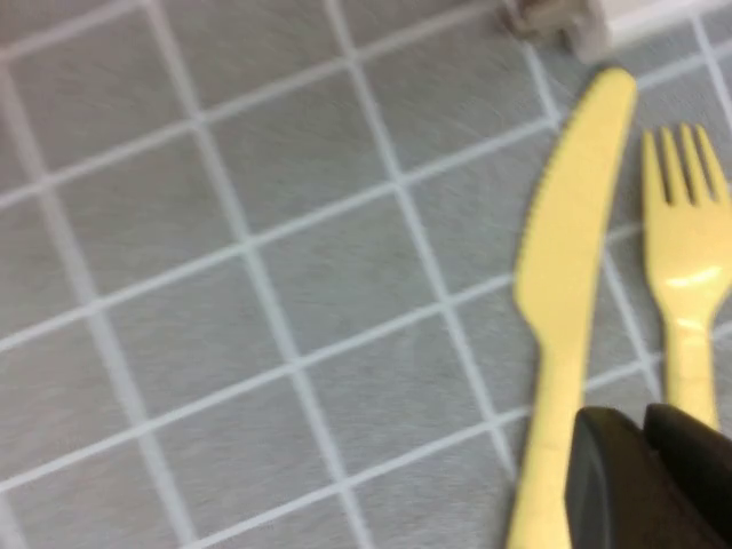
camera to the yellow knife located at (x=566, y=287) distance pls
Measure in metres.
0.215
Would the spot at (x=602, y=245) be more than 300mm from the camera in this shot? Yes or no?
no
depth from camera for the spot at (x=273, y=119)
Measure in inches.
8.6
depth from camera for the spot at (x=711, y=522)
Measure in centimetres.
8.3
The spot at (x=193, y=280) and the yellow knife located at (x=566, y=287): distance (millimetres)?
117
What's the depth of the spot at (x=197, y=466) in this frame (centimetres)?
21.9
